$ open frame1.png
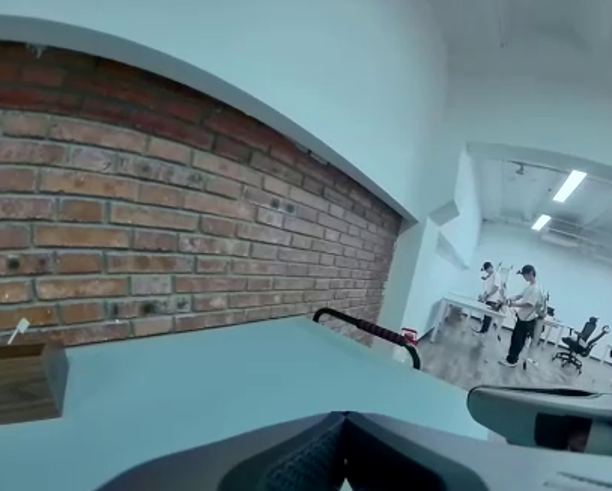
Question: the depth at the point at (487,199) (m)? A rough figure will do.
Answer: 4.2 m

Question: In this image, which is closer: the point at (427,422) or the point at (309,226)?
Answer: the point at (427,422)

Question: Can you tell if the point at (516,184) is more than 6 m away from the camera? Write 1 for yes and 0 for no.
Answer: 0

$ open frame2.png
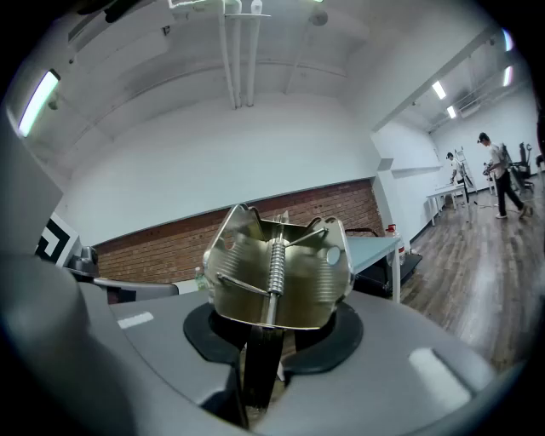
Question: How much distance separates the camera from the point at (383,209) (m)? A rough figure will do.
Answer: 1.5 m

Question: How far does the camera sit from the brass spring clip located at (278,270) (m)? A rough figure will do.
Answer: 0.1 m

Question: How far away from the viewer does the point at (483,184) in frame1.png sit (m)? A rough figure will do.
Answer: 3.7 m

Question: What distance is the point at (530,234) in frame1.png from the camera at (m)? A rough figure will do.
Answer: 4.0 m

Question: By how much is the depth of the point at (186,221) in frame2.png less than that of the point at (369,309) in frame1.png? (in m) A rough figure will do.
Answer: 0.2 m

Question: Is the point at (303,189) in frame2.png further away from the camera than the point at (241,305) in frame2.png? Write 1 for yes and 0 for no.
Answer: 1

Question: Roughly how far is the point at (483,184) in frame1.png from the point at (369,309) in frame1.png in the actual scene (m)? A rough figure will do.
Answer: 4.1 m

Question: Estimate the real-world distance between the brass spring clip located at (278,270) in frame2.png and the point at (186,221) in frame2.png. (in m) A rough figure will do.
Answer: 1.4 m

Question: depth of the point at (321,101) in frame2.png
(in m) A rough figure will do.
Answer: 1.6 m

